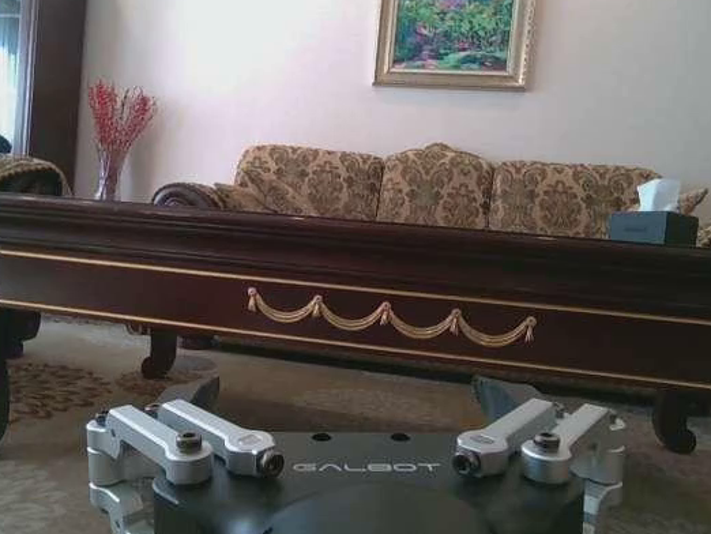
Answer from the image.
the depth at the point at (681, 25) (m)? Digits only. 2.749
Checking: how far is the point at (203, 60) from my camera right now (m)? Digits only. 3.084
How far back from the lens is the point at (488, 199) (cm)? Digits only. 261.3
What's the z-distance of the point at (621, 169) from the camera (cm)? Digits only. 254.3
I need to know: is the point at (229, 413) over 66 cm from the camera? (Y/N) Y
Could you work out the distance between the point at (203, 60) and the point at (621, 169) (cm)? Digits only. 232.9
